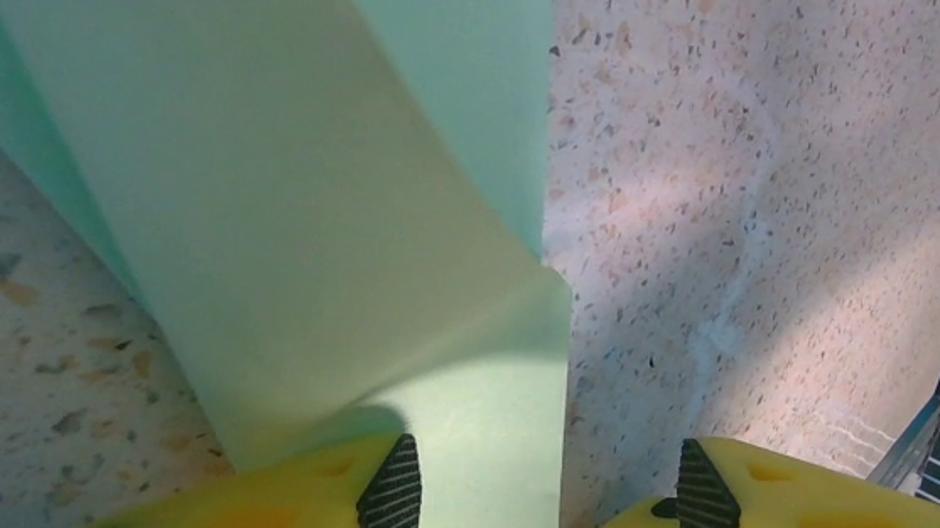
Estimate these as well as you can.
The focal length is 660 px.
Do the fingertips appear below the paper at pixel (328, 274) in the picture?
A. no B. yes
B
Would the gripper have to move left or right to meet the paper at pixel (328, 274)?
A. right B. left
B
